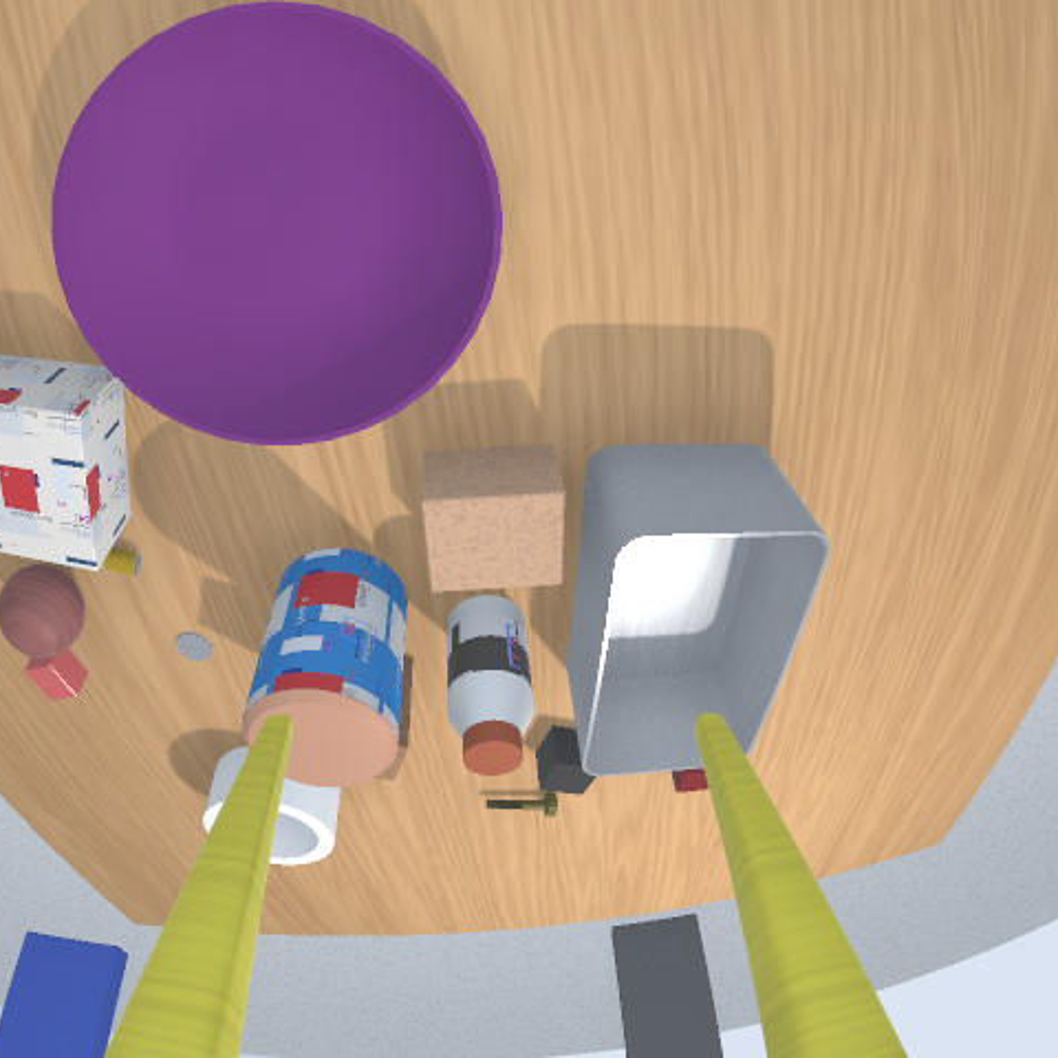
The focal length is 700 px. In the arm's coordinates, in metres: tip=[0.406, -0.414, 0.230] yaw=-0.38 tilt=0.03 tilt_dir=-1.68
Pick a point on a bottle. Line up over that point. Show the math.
Bottle: pixel (488, 682)
Spot straight below the gripper: (470, 347)
Error right in the picture ≈ 0.012 m
Error up in the picture ≈ -0.148 m
Picture right, in the arm's axes = (cos(yaw), sin(yaw)) = (cos(-0.38), sin(-0.38)) = (0.929, -0.371)
Picture up, in the arm's axes = (-sin(yaw), cos(yaw)) = (0.371, 0.929)
Move = error right · picture right + error up · picture up = 0.012 · (0.929, -0.371) + (-0.148) · (0.371, 0.929) = (-0.044, -0.142) m
Target = tip + move = (0.406, -0.414) + (-0.044, -0.142) = (0.362, -0.556) m
Length of the move = √((-0.044)² + (-0.142)²) = 0.149 m
Lined up already (within 0.02 m)? 0.149 ≥ 0.02, so no
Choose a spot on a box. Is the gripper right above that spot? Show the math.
Box: pixel (492, 516)
Spot straight below the gripper: (470, 347)
Error right in the picture ≈ 0.010 m
Error up in the picture ≈ -0.063 m
Picture right, in the arm's axes = (cos(yaw), sin(yaw)) = (cos(-0.38), sin(-0.38)) = (0.929, -0.371)
Picture up, in the arm's axes = (-sin(yaw), cos(yaw)) = (0.371, 0.929)
Move = error right · picture right + error up · picture up = 0.010 · (0.929, -0.371) + (-0.063) · (0.371, 0.929) = (-0.014, -0.062) m
Target = tip + move = (0.406, -0.414) + (-0.014, -0.062) = (0.392, -0.476) m
Length of the move = √((-0.014)² + (-0.062)²) = 0.064 m
Lined up (within 0.02 m)? 0.064 ≥ 0.02, so no
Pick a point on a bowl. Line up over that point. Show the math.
Bowl: pixel (276, 223)
Spot straight below the gripper: (470, 347)
Error right in the picture ≈ -0.083 m
Error up in the picture ≈ 0.060 m
Picture right, in the arm's axes = (cos(yaw), sin(yaw)) = (cos(-0.38), sin(-0.38)) = (0.929, -0.371)
Picture up, in the arm's axes = (-sin(yaw), cos(yaw)) = (0.371, 0.929)
Move = error right · picture right + error up · picture up = -0.083 · (0.929, -0.371) + 0.060 · (0.371, 0.929) = (-0.055, 0.087) m
Target = tip + move = (0.406, -0.414) + (-0.055, 0.087) = (0.351, -0.327) m
Length of the move = √((-0.055)² + 0.087²) = 0.103 m
Lined up already (within 0.02 m)? 0.103 ≥ 0.02, so no
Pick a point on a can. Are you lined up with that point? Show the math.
Can: pixel (333, 666)
Spot straight below the gripper: (470, 347)
Error right in the picture ≈ -0.060 m
Error up in the picture ≈ -0.112 m
Picture right, in the arm's axes = (cos(yaw), sin(yaw)) = (cos(-0.38), sin(-0.38)) = (0.929, -0.371)
Picture up, in the arm's axes = (-sin(yaw), cos(yaw)) = (0.371, 0.929)
Move = error right · picture right + error up · picture up = -0.060 · (0.929, -0.371) + (-0.112) · (0.371, 0.929) = (-0.097, -0.082) m
Target = tip + move = (0.406, -0.414) + (-0.097, -0.082) = (0.309, -0.496) m
Length of the move = √((-0.097)² + (-0.082)²) = 0.127 m
Lined up (within 0.02 m)? 0.127 ≥ 0.02, so no
